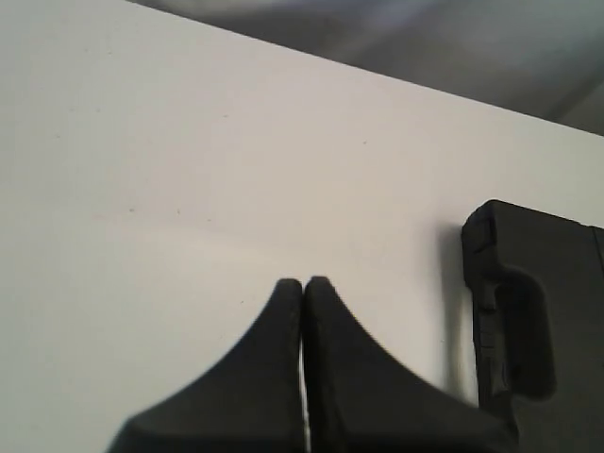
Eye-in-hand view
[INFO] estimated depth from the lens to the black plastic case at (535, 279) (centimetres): 42.2
